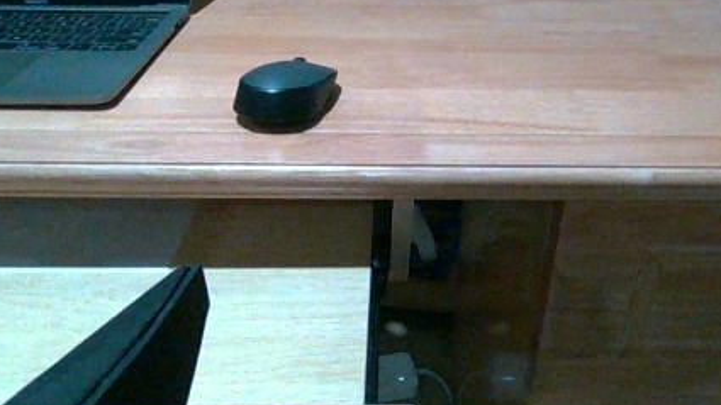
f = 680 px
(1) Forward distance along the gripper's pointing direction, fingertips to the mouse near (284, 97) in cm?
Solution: 31.7
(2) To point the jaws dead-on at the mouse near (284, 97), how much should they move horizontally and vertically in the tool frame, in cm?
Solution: left: 8.9; down: 12.9
